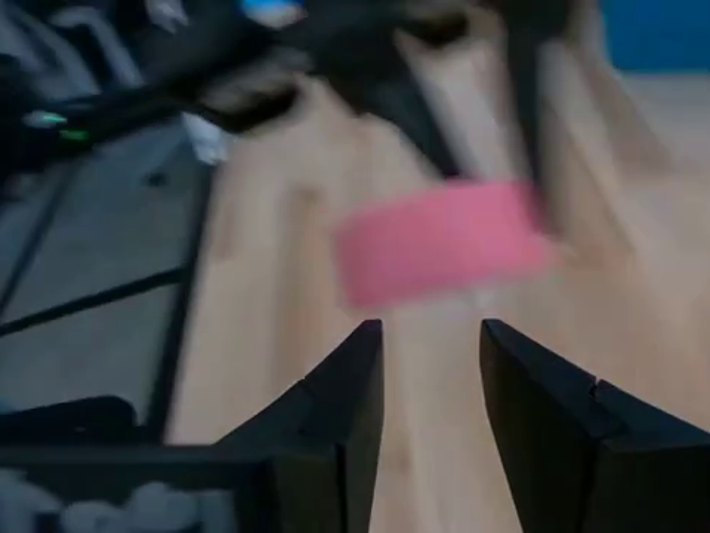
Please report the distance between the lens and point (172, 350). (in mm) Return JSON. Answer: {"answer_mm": 325}
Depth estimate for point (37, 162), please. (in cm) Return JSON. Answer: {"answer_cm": 60.0}
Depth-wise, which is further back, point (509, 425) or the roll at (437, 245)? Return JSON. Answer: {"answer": "roll at (437, 245)"}
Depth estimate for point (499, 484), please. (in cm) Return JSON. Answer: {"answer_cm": 20.0}
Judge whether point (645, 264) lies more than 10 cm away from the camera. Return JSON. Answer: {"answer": true}
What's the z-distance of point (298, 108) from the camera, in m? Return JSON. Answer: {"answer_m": 0.195}
